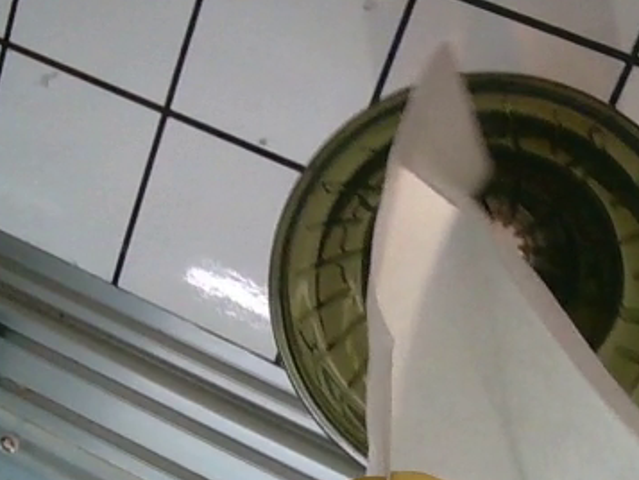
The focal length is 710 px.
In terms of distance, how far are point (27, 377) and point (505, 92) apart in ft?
1.141

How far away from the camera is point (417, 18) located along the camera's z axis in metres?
0.320

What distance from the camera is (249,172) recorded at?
1.164ft

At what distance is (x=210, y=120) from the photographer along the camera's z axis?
0.358 metres

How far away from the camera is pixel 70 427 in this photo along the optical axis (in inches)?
16.16

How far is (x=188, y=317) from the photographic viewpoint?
0.378 meters

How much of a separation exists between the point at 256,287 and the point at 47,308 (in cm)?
12.6

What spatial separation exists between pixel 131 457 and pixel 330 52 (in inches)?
9.67

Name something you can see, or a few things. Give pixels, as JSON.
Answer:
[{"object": "folded coffee filter", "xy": [518, 389]}]

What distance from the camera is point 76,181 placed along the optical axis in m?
0.386

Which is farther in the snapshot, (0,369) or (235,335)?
(0,369)

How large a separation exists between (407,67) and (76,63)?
0.174 m

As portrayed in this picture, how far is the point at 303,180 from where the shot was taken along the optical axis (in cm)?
17.5

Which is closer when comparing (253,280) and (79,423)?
(253,280)

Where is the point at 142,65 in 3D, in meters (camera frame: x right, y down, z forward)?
(-0.089, -0.088, 0.365)

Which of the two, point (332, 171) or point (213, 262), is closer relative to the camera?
point (332, 171)

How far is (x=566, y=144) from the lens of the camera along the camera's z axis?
16.8 cm

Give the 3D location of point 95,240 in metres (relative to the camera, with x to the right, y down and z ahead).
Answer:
(-0.119, 0.001, 0.388)
